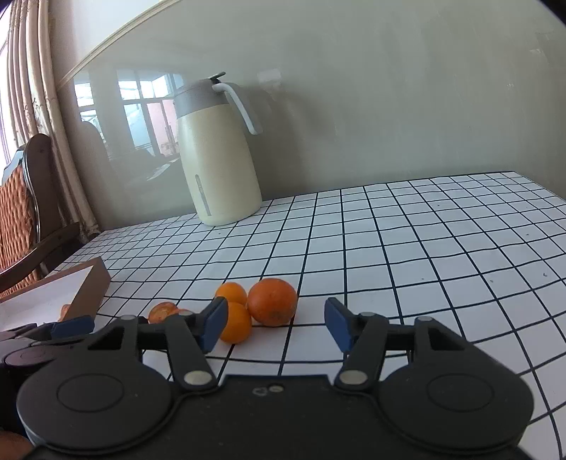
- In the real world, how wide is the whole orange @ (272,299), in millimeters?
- roughly 41 mm
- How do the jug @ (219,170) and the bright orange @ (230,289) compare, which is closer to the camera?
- The bright orange.
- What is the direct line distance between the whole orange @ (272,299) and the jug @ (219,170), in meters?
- approx 0.305 m
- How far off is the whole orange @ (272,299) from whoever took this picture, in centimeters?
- Close to 20.7 cm.
